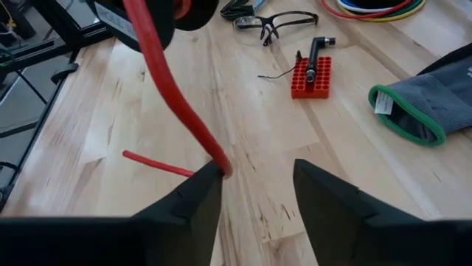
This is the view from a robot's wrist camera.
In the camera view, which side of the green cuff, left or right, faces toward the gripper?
left
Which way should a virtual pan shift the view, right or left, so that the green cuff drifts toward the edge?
left
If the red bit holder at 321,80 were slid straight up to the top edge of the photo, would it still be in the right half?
yes
